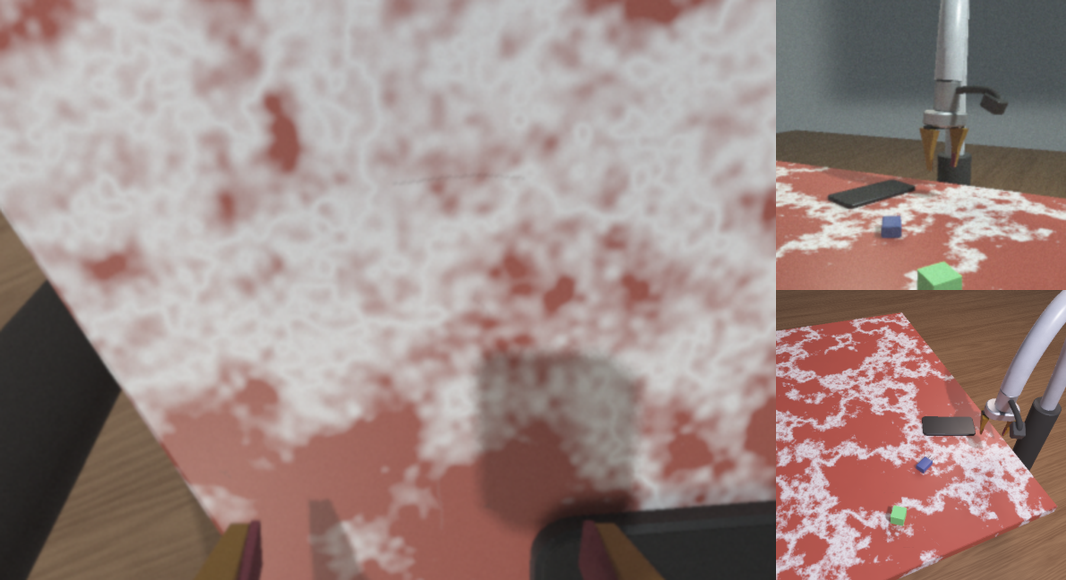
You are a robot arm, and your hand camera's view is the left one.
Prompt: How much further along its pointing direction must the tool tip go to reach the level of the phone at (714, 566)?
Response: About 40 millimeters along the axis.

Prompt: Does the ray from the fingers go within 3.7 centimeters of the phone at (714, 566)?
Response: No

